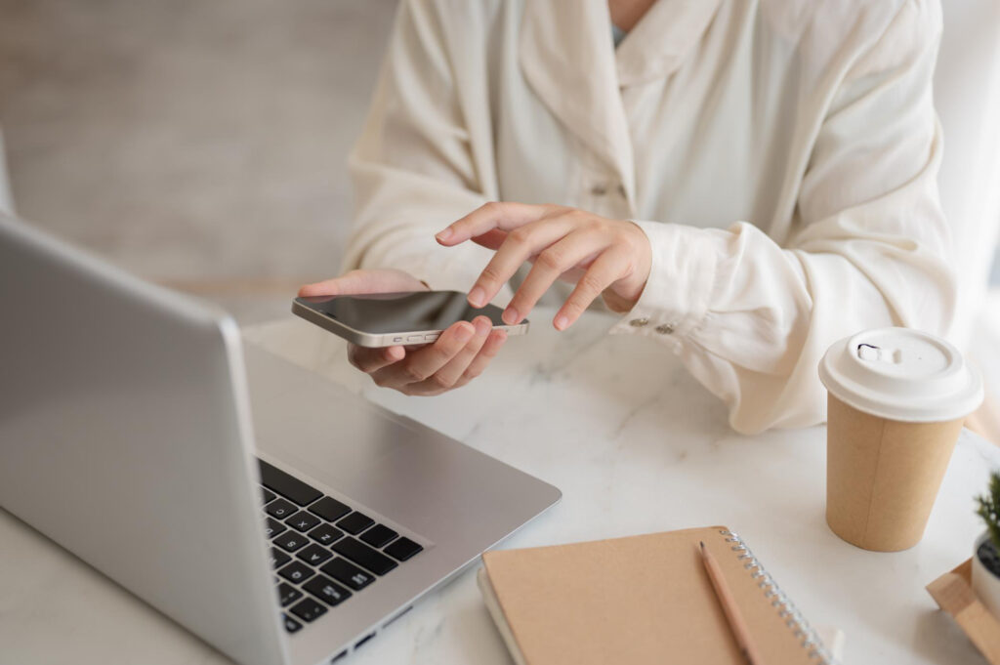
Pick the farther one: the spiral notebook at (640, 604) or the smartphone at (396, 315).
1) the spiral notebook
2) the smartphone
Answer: 2)
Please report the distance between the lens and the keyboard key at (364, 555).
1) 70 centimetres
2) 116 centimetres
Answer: 1)
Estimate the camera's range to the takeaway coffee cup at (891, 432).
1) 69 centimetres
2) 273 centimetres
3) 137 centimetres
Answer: 1)
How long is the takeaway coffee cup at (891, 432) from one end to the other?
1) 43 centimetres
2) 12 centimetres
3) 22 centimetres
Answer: 2)
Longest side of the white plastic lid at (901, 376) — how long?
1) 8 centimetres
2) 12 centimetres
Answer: 1)
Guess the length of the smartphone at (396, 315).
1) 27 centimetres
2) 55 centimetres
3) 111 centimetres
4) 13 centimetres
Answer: 4)
